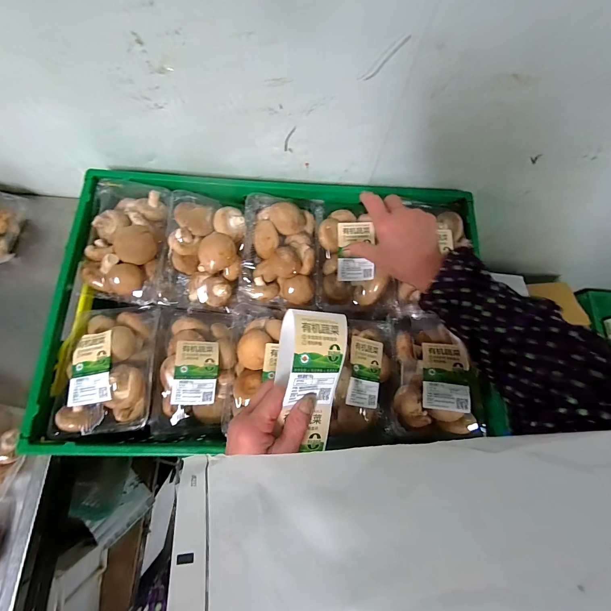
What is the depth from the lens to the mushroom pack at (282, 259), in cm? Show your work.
Edge pixels: (280, 197), (280, 309)
Real span across the line of sight ≈ 17.5 cm
Span in the image = 309 − 197 = 112 px
Focal length ≈ 310 px
Depth = focal length × real span / span in the image = 310 × 17.5 / 112 = 48.4 cm
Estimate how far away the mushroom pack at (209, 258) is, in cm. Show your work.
Edge pixels: (203, 196), (203, 309)
Real span across the line of sight ≈ 17.0 cm
Span in the image = 309 − 196 = 113 px
Depth = focal length × real span / span in the image = 310 × 17.0 / 113 = 46.6 cm
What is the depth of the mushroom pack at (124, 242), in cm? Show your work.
Edge pixels: (137, 183), (116, 300)
Real span across the line of sight ≈ 17.6 cm
Span in the image = √((137 − 116)² + (300 − 183)²) = 119 px
Depth = focal length × real span / span in the image = 310 × 17.6 / 119 = 45.8 cm
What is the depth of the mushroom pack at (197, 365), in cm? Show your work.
Edge pixels: (199, 310), (187, 437)
Real span across the line of sight ≈ 18.0 cm
Span in the image = √((199 − 187)² + (437 − 310)²) = 128 px
Depth = focal length × real span / span in the image = 310 × 18.0 / 128 = 43.6 cm
